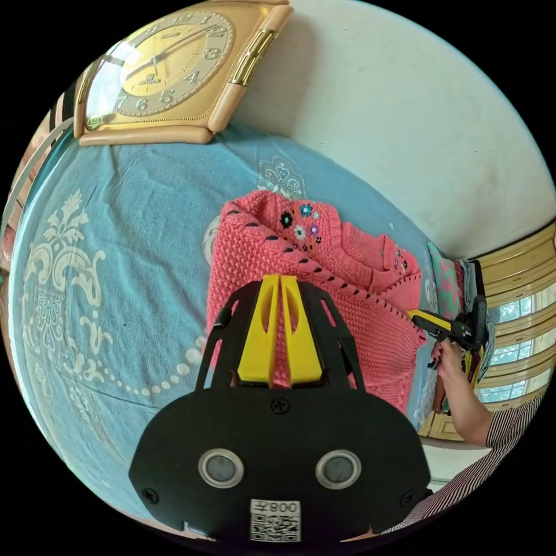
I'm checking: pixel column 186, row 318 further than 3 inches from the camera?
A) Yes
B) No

A

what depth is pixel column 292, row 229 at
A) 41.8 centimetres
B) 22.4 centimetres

B

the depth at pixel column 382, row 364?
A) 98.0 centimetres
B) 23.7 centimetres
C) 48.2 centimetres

B

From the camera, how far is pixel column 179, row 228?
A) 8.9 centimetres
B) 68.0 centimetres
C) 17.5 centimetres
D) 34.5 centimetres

C

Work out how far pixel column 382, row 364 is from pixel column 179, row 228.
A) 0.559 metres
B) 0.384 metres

B

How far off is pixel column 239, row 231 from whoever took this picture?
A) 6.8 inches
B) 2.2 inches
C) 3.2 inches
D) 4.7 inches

A

